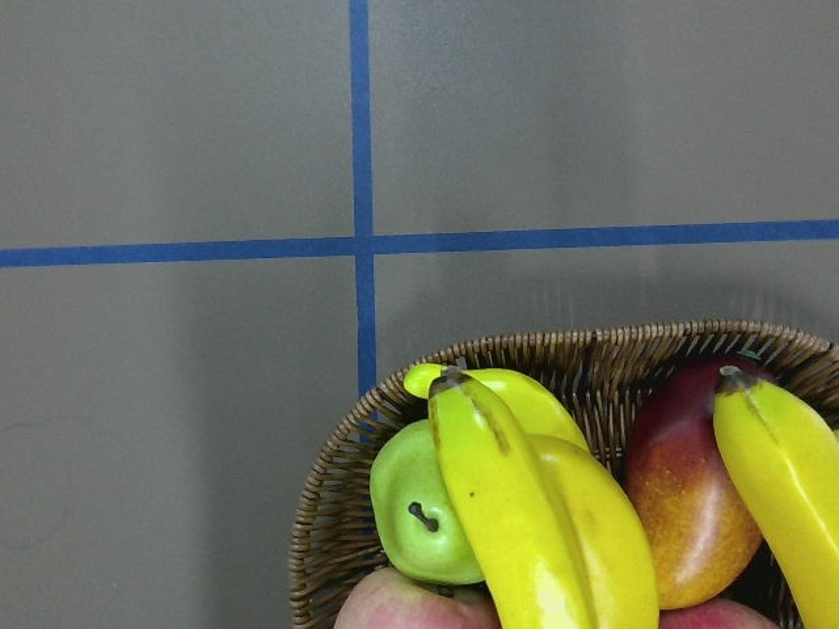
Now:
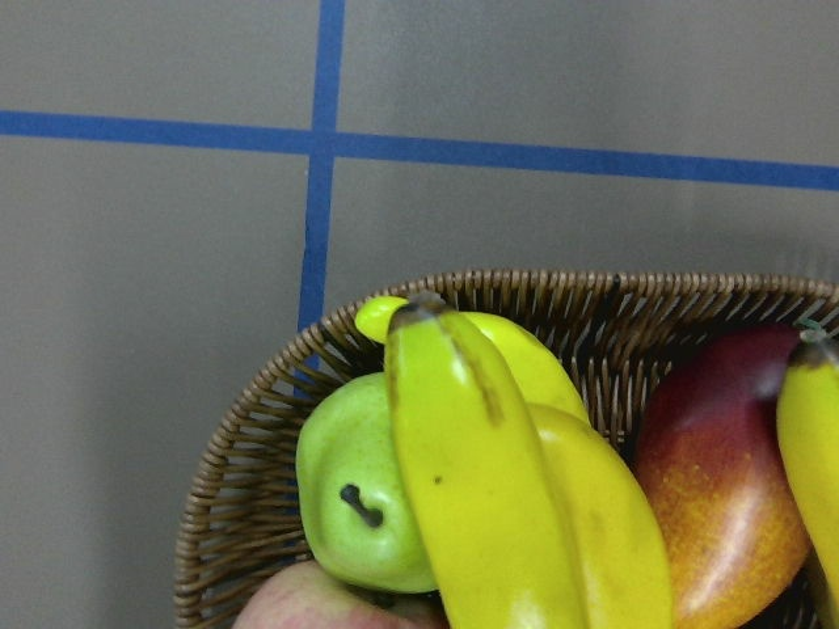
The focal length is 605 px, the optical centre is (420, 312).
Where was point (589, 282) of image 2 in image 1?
[573, 338]
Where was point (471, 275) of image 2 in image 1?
[485, 341]
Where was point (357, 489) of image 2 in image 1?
[419, 505]
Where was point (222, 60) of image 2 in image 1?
[283, 192]
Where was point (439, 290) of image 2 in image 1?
[463, 354]
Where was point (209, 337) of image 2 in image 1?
[291, 401]
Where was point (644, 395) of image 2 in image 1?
[633, 416]
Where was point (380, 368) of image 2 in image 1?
[425, 416]
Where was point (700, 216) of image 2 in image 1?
[663, 271]
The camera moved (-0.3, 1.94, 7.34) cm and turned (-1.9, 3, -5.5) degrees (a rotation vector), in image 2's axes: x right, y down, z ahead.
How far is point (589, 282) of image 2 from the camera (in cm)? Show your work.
Match in image 1: (573, 338)
Lens distortion: small
Corrected for the turn = (573, 338) rotated by (1.9, -3, 5.5) degrees = (537, 331)
Disparity in x = 537 − 589 = -52 px
Pixels from centre = 537 − 420 = 117 px
Depth = (focal length × move right − pixels from centre × move ahead) ÷ disparity = (605 × (-0.3) − 117 × 7.34) ÷ (-52) = (-181.5 − 858.78) ÷ (-52) = -1040.28 ÷ (-52) = 20.0 cm
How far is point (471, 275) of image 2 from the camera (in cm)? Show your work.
Match in image 1: (485, 341)
Lens distortion: small
Corrected for the turn = (485, 341) rotated by (1.9, -3, 5.5) degrees = (451, 325)
Disparity in y = 325 − 275 = 50 px
Pixels from centre = 325 − 312 = 13 px
Depth = (focal length × move down − pixels from centre × move ahead) ÷ disparity = (605 × 1.94 − 13 × 7.34) ÷ 50 = (1173.7 − 95.42) ÷ 50 = 1078.28 ÷ 50 = 21.6 cm
